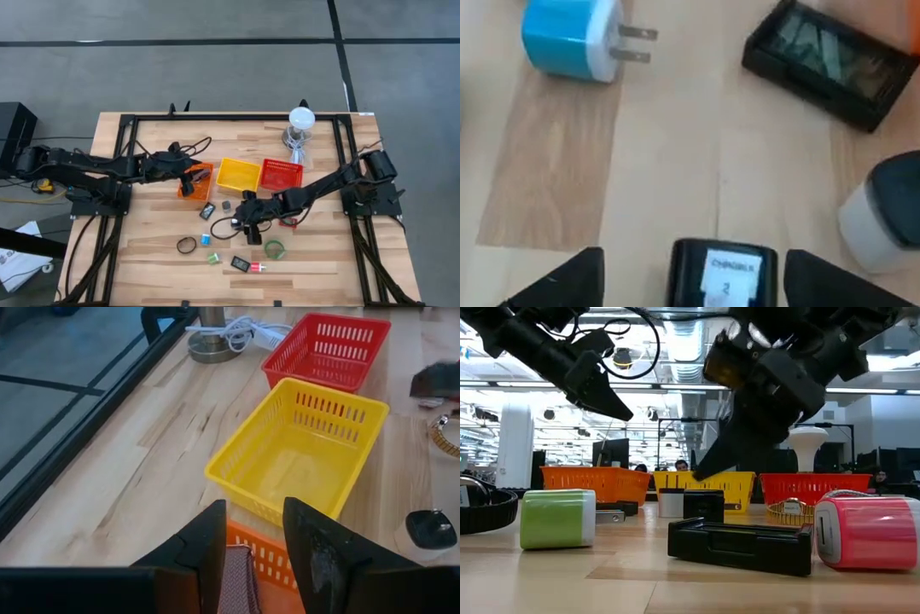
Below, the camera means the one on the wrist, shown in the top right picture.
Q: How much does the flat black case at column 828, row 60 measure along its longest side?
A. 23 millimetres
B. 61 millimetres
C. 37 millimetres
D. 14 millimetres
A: B.
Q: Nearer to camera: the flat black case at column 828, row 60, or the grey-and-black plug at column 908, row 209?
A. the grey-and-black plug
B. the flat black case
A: A.
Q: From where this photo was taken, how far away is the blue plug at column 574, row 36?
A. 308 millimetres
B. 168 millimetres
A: B.
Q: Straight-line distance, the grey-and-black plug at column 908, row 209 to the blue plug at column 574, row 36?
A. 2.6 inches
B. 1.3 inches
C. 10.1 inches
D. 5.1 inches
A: D.
